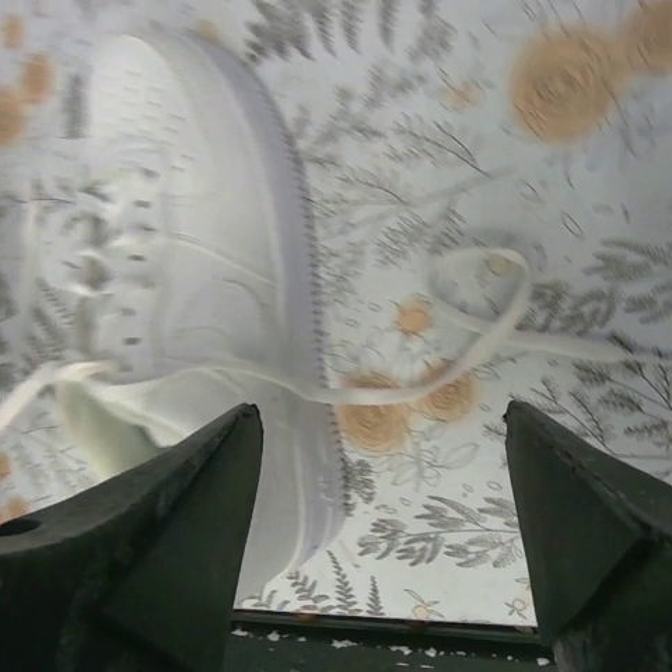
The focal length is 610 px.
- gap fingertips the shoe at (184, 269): 14.8 centimeters
